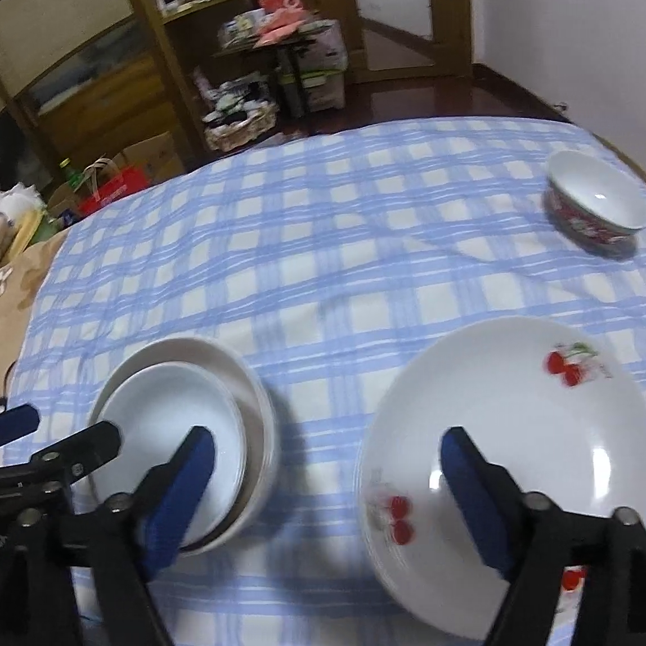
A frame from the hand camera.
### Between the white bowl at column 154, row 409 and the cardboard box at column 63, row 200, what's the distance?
Roughly 113.4 cm.

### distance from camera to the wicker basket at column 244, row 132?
Roughly 105.8 cm.

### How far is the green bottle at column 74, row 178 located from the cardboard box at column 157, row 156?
Roughly 33.2 cm.

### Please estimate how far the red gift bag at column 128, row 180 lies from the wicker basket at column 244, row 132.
Roughly 45.4 cm.

